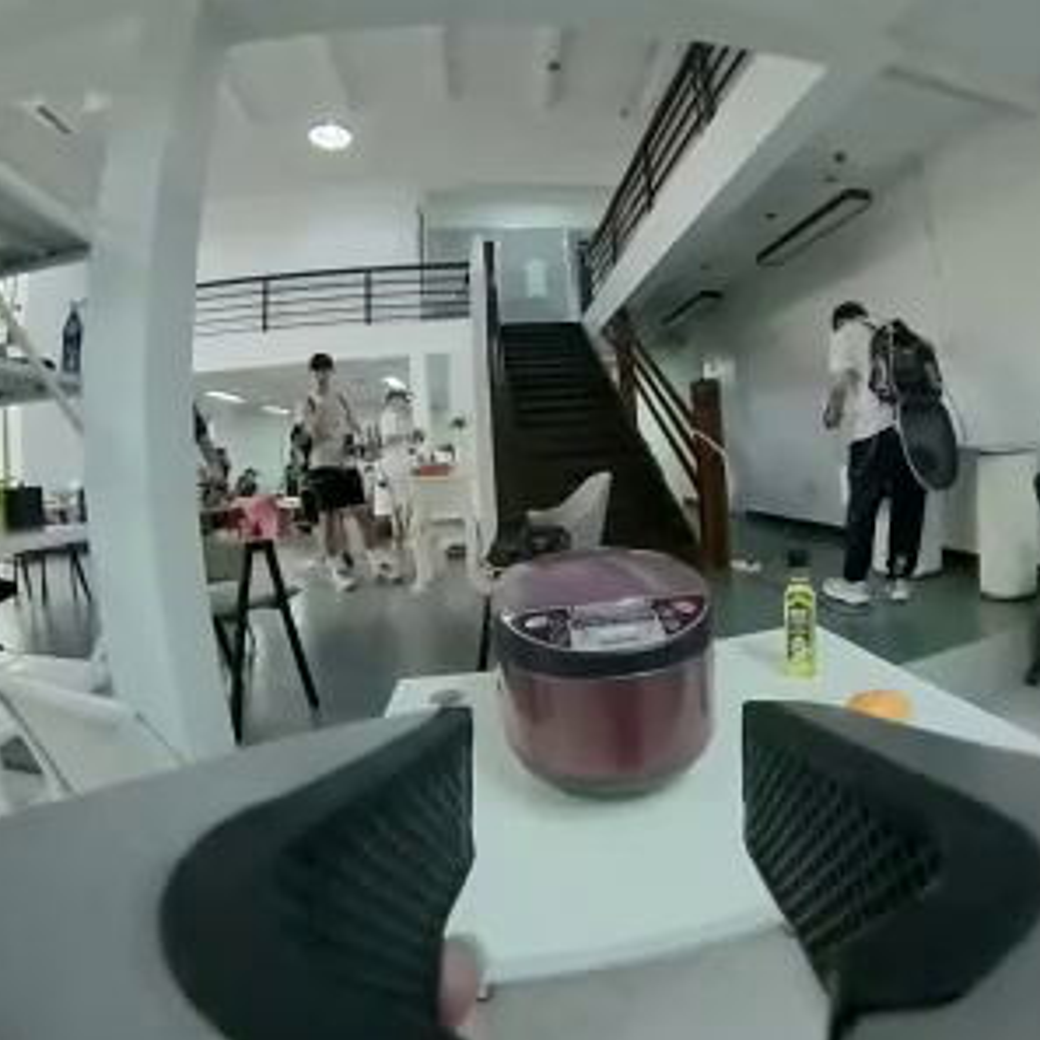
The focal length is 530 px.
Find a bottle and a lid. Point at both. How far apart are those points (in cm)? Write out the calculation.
Bottle: pixel (803, 656), depth ~ 76.5 cm
Lid: pixel (600, 611), depth ~ 51.1 cm
Offset in the image plane ~ 36.0 cm
Depth offset = 76.5 - 51.1 = 25.4 cm
Distance = sqrt(offset in the image plane**2 + depth offset**2) = sqrt(36.0**2 + 25.4**2) = 44.1 cm
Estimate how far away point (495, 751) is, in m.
0.62
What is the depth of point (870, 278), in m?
3.39
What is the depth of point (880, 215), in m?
3.20
